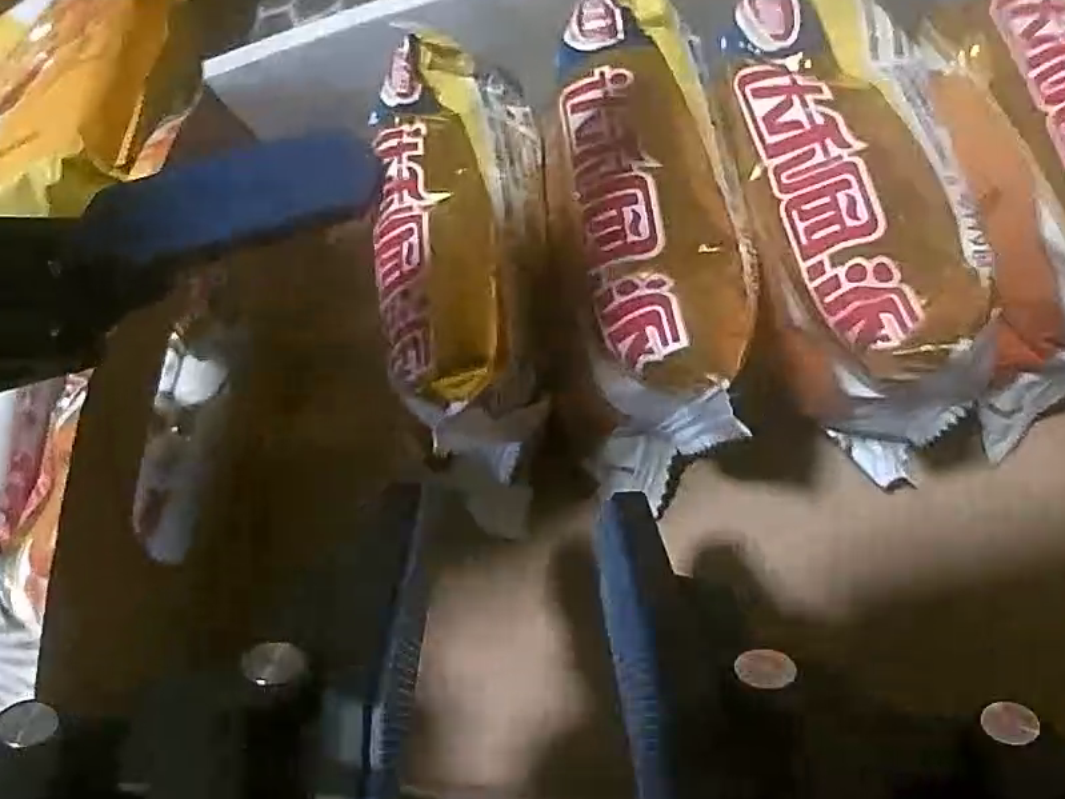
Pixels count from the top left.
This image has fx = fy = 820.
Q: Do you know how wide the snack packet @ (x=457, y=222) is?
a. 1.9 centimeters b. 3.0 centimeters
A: b. 3.0 centimeters
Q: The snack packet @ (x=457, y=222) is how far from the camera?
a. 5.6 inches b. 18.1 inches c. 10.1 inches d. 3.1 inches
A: a. 5.6 inches
